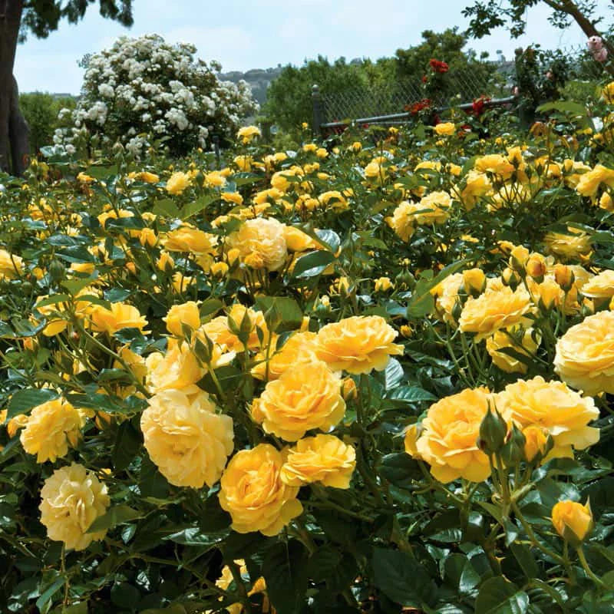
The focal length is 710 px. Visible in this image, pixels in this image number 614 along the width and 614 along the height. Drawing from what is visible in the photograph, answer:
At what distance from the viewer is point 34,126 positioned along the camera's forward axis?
28.1 m

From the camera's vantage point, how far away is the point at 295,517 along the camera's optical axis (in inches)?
27.3

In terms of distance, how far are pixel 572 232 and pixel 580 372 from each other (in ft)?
2.68

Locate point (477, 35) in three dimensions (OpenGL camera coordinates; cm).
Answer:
(229, 364, -955)

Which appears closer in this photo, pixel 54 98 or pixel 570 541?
pixel 570 541

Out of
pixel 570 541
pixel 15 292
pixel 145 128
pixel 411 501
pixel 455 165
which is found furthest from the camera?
pixel 145 128

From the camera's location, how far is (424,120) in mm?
7441

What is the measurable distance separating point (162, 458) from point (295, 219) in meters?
1.34

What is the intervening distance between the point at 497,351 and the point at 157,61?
1042 centimetres

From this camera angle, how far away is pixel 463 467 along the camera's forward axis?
59cm

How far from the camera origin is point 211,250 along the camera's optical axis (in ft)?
3.96

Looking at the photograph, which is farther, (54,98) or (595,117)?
(54,98)

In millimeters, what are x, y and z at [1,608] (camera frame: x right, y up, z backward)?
(-486, -479, -1133)

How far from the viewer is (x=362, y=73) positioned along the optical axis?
88.5 ft

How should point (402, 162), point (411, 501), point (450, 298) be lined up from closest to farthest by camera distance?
point (411, 501), point (450, 298), point (402, 162)

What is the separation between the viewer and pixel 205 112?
1008 centimetres

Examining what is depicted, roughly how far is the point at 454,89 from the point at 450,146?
7.21 meters

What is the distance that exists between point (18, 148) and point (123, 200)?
37.6ft

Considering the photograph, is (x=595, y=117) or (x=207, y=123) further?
(x=207, y=123)

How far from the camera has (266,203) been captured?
1873 millimetres

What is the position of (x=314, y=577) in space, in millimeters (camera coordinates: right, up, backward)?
(7, -274, -722)

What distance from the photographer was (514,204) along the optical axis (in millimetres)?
1819

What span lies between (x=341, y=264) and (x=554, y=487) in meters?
0.55
